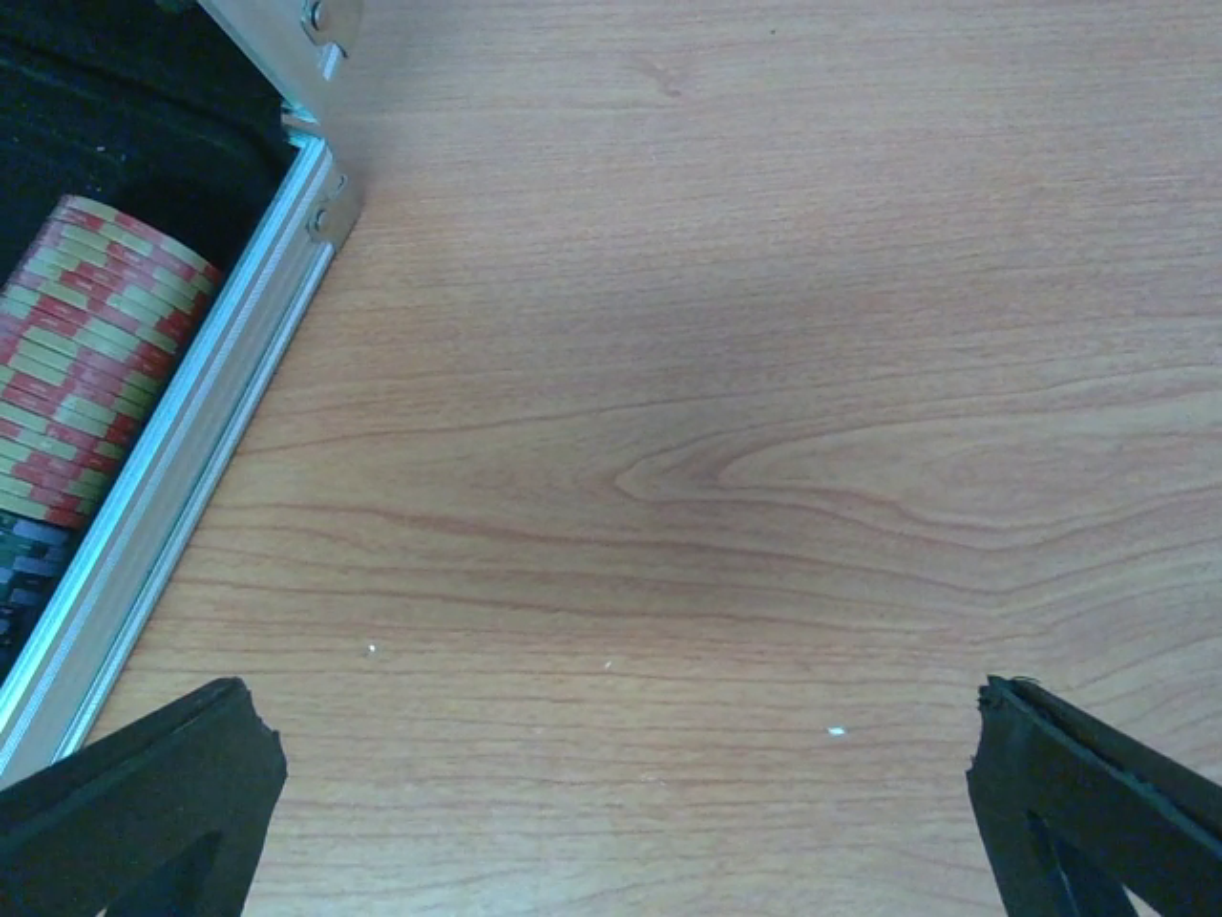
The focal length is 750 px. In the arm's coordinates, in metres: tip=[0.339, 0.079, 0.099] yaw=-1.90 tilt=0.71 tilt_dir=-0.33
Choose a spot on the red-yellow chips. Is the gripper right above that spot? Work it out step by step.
Red-yellow chips: pixel (96, 344)
Where the gripper would land: (622, 692)
Offset right in the picture ≈ -0.115 m
Offset up in the picture ≈ 0.073 m
Picture right, in the arm's axes = (cos(yaw), sin(yaw)) = (cos(-1.90), sin(-1.90)) = (-0.323, -0.946)
Picture up, in the arm's axes = (-sin(yaw), cos(yaw)) = (0.946, -0.323)
Move = offset right * picture right + offset up * picture up = -0.115 * (-0.323, -0.946) + 0.073 * (0.946, -0.323) = (0.106, 0.085) m
Goal = tip + move = (0.339, 0.079) + (0.106, 0.085) = (0.445, 0.164) m
Length of the move = sqrt(0.106^2 + 0.085^2) = 0.136 m
Lined up (within 0.02 m)? 0.136 >= 0.02, so no
